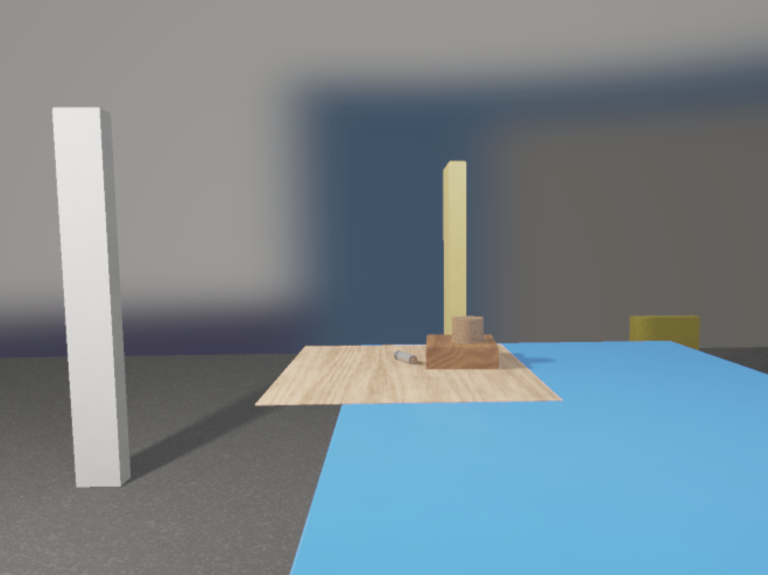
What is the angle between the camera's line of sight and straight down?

86 deg.

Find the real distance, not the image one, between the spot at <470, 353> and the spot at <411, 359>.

9.1 centimetres.

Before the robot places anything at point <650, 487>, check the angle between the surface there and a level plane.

0 deg.

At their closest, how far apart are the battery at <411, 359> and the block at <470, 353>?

1.4 centimetres.

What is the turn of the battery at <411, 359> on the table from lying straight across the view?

65 deg.

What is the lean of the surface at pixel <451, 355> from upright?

0 deg.

